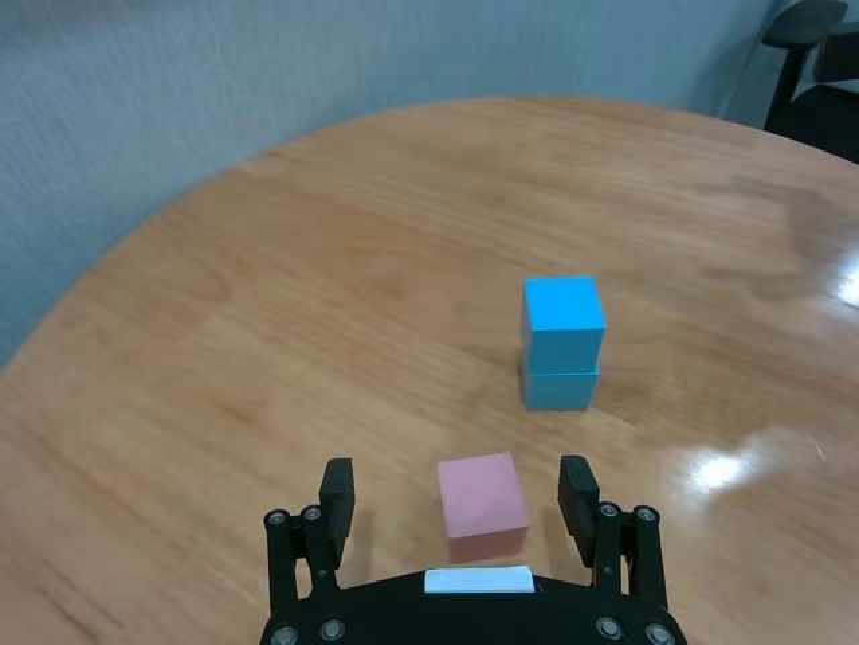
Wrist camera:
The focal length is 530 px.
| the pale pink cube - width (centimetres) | 3 |
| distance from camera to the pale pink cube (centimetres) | 20 |
